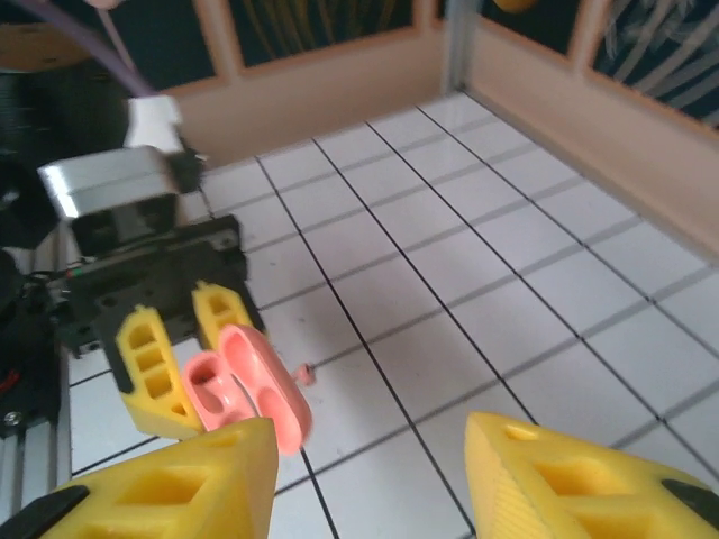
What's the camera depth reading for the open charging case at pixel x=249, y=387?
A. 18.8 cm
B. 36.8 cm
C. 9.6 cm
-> A
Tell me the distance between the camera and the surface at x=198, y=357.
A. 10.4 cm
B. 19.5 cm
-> B
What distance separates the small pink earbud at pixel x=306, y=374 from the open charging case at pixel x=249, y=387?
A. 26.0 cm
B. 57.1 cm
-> A
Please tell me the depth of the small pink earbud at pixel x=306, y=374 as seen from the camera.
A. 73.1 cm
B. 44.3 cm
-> B
